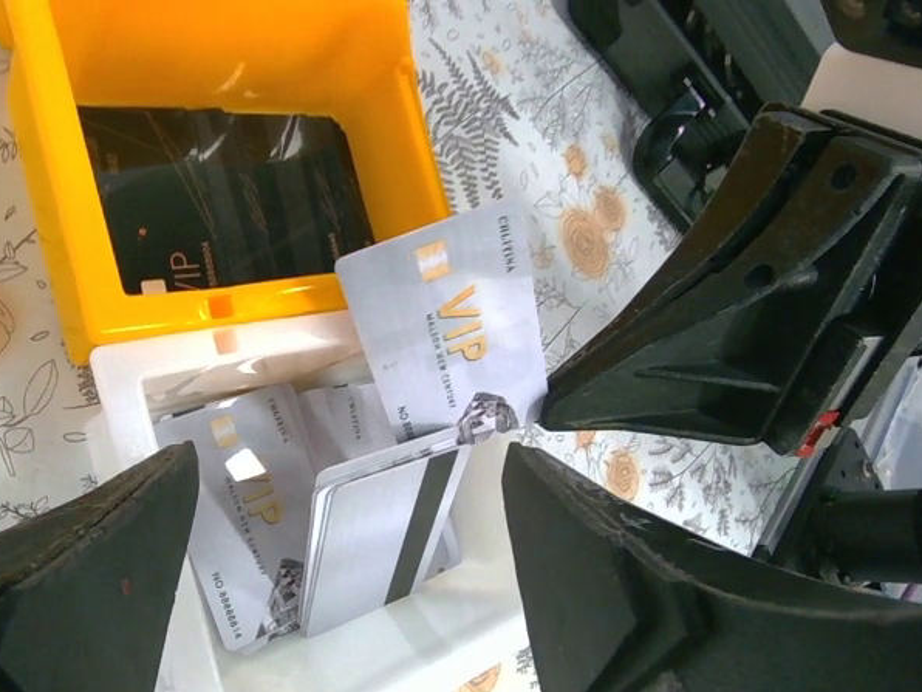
Which way, right or left, should you tell someone standing in front of the camera and facing it to turn so the orange bin at column 308, row 58 is straight ahead?
A) right B) left
Answer:
A
A hand reaching in from which edge of the photo is more likely to knock the orange bin at column 308, row 58, left or right?
A) left B) right
Answer:
A
